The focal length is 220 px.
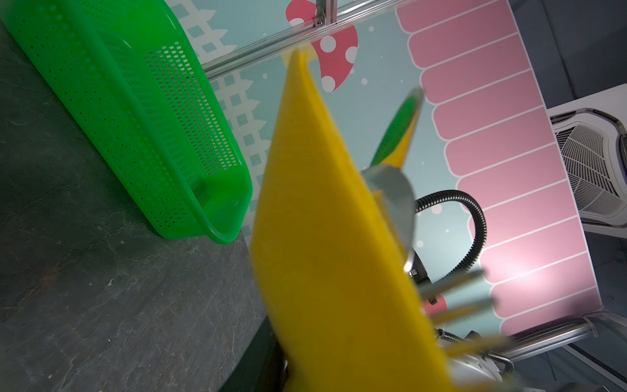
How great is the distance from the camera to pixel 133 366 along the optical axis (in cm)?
23.9

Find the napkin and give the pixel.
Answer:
(322,254)

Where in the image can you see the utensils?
[393,193]

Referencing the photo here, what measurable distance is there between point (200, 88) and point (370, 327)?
0.521 m

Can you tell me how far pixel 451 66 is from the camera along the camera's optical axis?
638mm

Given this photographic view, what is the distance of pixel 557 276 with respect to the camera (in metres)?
0.630

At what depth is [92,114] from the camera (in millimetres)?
250

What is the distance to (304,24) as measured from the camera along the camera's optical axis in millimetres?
621

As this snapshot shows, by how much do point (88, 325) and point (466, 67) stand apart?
0.907m

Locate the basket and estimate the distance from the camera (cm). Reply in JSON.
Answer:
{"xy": [135, 118], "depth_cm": 23.7}

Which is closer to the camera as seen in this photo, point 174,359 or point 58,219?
point 58,219

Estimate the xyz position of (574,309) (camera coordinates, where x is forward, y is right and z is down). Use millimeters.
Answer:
(629, 744, 324)

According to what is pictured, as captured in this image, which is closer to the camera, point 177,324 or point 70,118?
point 70,118

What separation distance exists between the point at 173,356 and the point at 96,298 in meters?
0.126

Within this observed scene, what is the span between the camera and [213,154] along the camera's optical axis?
0.498m

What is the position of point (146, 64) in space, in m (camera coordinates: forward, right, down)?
(0.407, -0.318, -0.218)

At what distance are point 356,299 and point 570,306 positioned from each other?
0.963 metres

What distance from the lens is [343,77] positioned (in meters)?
0.652

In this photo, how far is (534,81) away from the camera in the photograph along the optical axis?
627 millimetres

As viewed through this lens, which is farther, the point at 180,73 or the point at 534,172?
the point at 534,172
